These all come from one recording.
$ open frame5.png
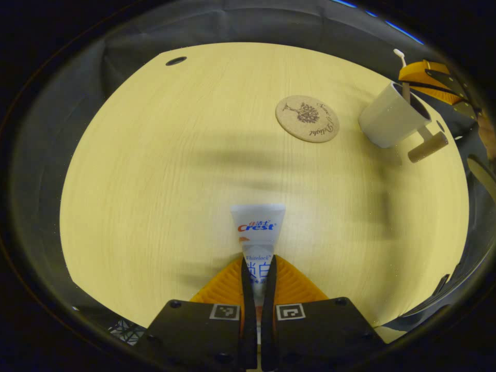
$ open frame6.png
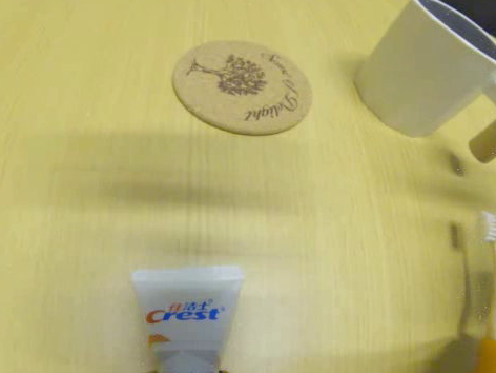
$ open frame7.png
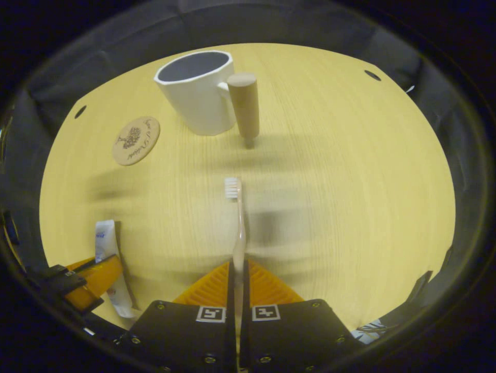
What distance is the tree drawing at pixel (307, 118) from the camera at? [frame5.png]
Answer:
19.0 cm
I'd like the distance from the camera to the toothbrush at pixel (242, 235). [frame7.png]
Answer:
16.5 cm
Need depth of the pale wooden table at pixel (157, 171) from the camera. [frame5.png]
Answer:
16.9 cm
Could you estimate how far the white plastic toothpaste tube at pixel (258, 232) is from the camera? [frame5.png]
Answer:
14.0 cm
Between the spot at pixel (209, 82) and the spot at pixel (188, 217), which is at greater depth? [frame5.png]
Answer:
the spot at pixel (209, 82)
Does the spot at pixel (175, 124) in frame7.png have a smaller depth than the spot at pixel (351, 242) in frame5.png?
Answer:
nope
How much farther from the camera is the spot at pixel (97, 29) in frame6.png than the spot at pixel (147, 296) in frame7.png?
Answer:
7.9 cm
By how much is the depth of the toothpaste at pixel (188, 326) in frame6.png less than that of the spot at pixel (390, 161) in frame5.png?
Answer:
6.6 cm
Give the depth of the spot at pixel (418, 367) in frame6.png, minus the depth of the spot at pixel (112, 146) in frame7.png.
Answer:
-4.9 cm
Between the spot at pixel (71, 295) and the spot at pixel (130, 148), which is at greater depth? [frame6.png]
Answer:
the spot at pixel (130, 148)
